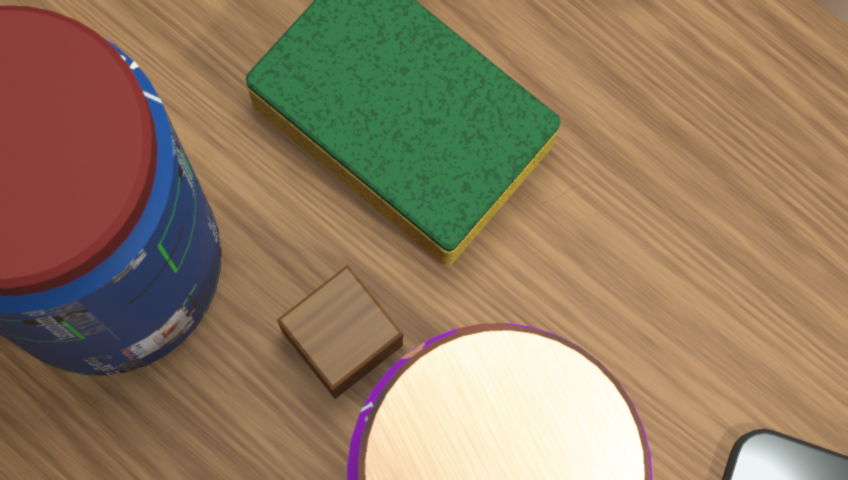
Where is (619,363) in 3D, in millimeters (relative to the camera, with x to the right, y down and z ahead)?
(66, 42, 563)

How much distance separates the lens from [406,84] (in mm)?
549

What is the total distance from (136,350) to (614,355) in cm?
16.1

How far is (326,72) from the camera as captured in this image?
549mm

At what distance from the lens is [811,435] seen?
0.559 metres

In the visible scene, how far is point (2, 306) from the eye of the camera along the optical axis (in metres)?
0.426

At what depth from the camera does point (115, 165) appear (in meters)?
0.415

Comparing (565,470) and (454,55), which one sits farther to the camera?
(454,55)

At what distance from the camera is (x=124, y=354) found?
52.1cm

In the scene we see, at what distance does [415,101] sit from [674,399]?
0.133 meters

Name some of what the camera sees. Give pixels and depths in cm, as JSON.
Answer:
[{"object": "sponge", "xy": [404, 116], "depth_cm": 54.6}]

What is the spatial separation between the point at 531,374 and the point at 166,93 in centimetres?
19.8

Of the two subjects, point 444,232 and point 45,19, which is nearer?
point 45,19

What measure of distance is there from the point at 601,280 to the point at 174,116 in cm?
15.8

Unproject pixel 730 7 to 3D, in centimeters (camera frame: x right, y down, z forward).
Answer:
(10.9, -8.3, 59.0)

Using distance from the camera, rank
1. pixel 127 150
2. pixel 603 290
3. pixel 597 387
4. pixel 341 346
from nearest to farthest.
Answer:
pixel 127 150, pixel 597 387, pixel 341 346, pixel 603 290

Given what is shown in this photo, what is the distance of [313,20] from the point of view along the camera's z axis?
552 mm

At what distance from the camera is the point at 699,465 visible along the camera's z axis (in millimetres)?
556
